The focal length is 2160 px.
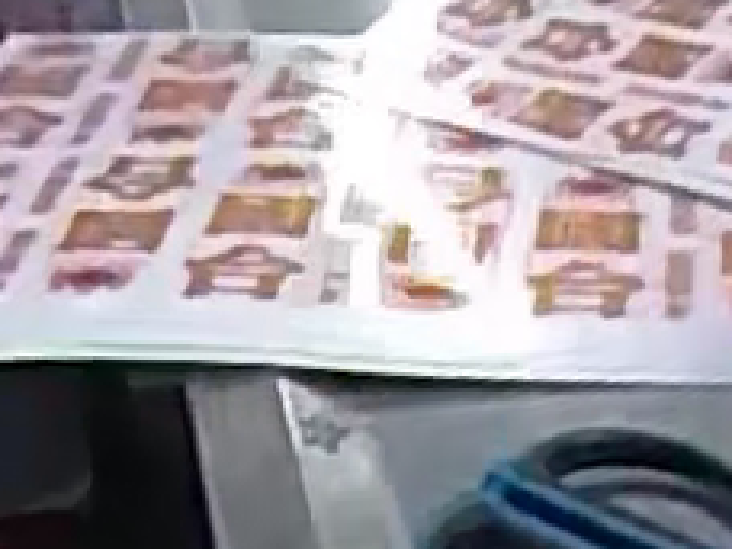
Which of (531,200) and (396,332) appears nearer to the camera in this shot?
(396,332)

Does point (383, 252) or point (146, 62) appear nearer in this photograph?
point (383, 252)

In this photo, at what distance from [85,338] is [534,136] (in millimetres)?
178

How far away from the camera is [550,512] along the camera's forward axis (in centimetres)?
51.0

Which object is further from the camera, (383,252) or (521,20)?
(521,20)

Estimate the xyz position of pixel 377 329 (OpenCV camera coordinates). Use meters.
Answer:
(0.003, 0.015, 0.595)

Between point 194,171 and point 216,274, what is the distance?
60mm

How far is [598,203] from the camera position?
0.659 m

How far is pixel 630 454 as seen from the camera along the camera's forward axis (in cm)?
52.2

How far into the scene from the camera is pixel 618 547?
499mm

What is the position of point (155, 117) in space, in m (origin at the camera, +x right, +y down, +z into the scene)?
(-0.068, -0.051, 0.704)

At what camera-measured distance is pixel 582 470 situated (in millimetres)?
522

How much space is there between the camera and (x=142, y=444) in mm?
1283

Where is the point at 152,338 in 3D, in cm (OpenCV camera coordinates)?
(-5.8, 1.7, 58.9)

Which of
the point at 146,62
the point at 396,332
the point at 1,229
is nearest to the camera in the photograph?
the point at 396,332

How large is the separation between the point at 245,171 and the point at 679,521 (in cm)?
22.0

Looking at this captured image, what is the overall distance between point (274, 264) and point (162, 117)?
0.104 meters

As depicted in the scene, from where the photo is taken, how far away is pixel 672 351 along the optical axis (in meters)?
0.589

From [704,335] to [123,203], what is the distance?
0.185m

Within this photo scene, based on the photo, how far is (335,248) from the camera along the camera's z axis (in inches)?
24.77

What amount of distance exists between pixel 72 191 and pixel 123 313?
0.284 feet

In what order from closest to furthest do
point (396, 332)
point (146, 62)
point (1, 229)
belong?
point (396, 332) → point (1, 229) → point (146, 62)

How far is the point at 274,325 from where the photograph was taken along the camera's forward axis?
23.68 inches
